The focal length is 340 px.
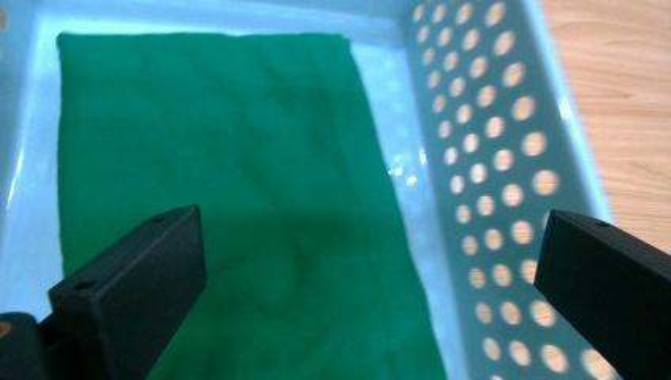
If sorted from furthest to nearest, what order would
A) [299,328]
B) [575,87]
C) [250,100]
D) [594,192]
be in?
[575,87], [250,100], [299,328], [594,192]

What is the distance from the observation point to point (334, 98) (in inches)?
6.29

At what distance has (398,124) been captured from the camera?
19.7cm

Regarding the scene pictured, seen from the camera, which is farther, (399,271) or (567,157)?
(399,271)

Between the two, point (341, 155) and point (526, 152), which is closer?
point (526, 152)

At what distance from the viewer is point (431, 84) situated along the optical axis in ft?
0.62

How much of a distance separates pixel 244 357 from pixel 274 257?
1.45 inches

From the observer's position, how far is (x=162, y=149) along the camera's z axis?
0.13 m

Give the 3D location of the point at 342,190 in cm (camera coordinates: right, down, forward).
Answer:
(0.3, 0.0, 14.7)

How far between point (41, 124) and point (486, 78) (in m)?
0.20

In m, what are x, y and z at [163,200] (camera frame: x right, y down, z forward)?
(-0.065, 0.004, 0.129)

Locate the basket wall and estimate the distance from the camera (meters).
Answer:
[492, 190], 0.147 meters

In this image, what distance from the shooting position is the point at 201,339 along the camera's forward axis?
0.12 m

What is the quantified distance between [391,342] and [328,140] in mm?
88

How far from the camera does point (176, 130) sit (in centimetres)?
13.8

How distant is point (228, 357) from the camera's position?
0.12 m

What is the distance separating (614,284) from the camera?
6.9cm

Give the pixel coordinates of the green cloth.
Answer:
[230,197]

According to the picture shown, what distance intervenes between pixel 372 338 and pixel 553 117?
104 mm
